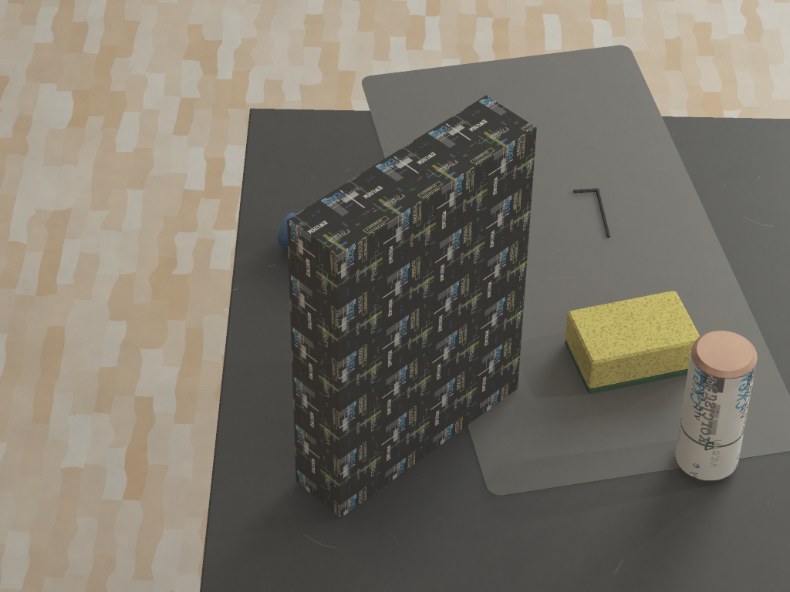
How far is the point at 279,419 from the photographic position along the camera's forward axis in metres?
1.854

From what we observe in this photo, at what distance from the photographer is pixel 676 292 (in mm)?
1913

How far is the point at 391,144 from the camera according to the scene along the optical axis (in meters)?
2.114

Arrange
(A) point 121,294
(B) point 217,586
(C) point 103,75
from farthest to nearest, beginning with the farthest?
(C) point 103,75 > (A) point 121,294 > (B) point 217,586

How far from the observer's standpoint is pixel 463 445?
1.835 m

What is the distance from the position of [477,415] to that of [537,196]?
29.4 cm

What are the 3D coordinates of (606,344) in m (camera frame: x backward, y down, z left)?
(-1.864, 0.042, -0.183)

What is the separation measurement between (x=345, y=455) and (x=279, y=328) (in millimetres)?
237

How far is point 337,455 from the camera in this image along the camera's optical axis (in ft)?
5.656

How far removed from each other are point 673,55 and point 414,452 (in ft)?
5.527

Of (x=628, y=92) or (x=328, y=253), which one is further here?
(x=628, y=92)

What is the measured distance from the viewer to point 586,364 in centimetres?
186.5

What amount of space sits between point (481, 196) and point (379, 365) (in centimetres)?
15.5

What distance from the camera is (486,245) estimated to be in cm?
171.2

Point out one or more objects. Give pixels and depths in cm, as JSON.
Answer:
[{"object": "sponge", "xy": [630, 341], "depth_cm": 186.7}, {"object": "hex key", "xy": [600, 206], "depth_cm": 204.8}]

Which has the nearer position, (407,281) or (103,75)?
(407,281)

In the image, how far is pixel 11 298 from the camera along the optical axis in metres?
2.960

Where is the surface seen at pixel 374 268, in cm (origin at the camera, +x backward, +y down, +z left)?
(-161.1, -2.0, 1.5)
